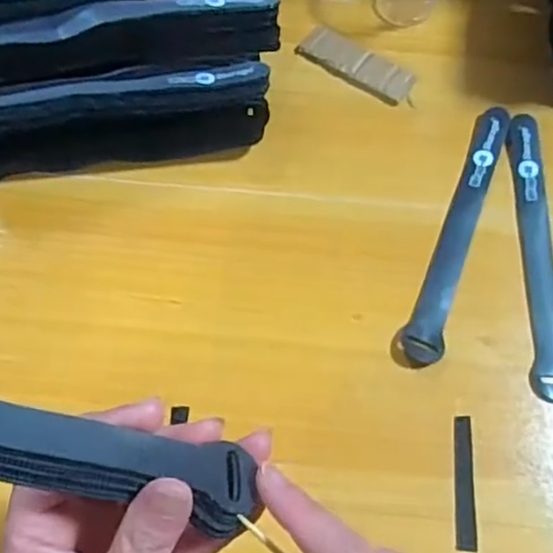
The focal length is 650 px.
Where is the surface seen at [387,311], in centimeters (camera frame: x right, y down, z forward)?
(7.0, 2.2, 41.2)

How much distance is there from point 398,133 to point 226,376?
22.3cm

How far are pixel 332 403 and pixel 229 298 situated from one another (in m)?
0.091

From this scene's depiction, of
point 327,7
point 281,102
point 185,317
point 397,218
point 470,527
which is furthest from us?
point 327,7

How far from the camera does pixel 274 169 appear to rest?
1.530 ft

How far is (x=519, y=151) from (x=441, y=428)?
0.706 ft

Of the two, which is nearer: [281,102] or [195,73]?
[195,73]

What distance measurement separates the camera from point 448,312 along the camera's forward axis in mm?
414

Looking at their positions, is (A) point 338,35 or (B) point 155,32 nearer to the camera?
(B) point 155,32

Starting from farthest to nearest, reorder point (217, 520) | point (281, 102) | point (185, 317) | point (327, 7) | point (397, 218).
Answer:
1. point (327, 7)
2. point (281, 102)
3. point (397, 218)
4. point (185, 317)
5. point (217, 520)

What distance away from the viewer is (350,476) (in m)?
0.379

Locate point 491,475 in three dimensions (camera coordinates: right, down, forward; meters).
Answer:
(0.121, 0.112, 0.372)

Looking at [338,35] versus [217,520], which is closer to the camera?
[217,520]

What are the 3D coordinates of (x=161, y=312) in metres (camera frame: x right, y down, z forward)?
(-0.072, 0.023, 0.403)

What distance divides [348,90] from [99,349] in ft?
0.882

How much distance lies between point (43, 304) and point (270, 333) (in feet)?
0.462

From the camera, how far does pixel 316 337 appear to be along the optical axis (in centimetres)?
40.8

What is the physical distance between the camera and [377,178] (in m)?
0.464

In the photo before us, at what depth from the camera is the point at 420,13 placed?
21.41 inches

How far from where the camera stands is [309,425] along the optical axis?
39.1cm

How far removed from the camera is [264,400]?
0.394m

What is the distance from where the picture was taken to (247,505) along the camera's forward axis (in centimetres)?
23.7

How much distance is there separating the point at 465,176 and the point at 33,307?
303mm
